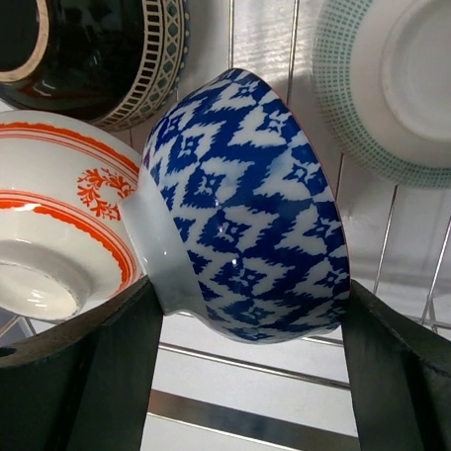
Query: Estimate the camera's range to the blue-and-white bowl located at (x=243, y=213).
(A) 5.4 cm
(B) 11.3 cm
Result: (B) 11.3 cm
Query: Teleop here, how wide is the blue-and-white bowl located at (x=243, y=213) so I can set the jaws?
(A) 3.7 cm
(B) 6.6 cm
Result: (B) 6.6 cm
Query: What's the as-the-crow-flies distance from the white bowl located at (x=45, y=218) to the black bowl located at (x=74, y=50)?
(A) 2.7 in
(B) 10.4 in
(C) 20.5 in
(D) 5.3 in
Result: (A) 2.7 in
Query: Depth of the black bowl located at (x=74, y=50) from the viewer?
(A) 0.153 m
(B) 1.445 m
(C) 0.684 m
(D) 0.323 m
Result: (A) 0.153 m
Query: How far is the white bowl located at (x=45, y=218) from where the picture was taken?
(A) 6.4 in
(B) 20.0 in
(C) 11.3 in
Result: (A) 6.4 in
